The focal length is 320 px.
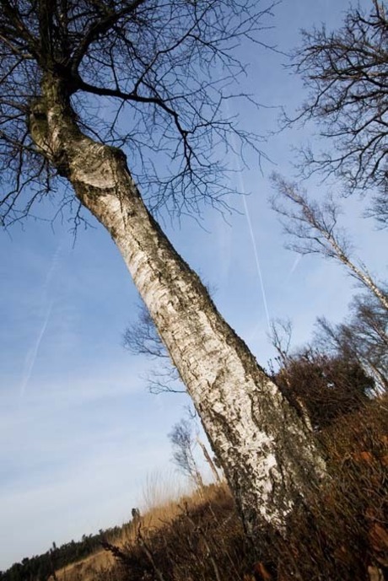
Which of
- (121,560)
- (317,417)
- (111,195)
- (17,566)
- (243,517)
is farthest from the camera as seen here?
(17,566)

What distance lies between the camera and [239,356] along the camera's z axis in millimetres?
1605

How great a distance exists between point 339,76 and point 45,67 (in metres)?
6.58

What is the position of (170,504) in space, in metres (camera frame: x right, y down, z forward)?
(-0.54, 4.99, 7.35)

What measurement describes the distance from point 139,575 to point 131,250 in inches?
112

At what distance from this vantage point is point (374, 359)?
25234mm

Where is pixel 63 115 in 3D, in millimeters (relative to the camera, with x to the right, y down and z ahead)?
(-1226, -1642, 2969)

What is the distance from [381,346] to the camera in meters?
24.1

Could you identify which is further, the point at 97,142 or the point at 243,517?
the point at 97,142

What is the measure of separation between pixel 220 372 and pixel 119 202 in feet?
4.44

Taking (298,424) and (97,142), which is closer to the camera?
(298,424)

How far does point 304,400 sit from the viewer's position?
657 cm

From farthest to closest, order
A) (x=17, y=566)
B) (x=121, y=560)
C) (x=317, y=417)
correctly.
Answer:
1. (x=17, y=566)
2. (x=317, y=417)
3. (x=121, y=560)

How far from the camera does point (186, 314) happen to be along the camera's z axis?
173 centimetres

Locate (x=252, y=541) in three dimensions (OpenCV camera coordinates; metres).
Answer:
(0.25, 1.05, 1.32)

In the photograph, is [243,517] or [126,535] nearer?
[243,517]

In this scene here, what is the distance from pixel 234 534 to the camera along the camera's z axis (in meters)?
1.73

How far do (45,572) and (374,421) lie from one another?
8.62m

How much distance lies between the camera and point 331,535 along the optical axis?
1.02 m

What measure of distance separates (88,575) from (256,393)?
611 centimetres

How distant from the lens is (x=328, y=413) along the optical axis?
20.2ft

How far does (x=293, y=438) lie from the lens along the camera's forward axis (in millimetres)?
1408

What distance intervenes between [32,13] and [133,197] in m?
3.32
